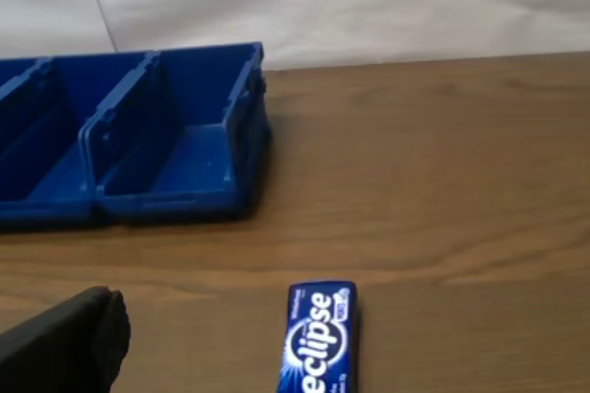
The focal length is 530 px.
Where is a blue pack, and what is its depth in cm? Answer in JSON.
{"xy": [318, 349], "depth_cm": 25.8}
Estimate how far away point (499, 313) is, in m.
0.297
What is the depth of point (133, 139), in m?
0.398
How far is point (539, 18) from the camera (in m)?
0.580
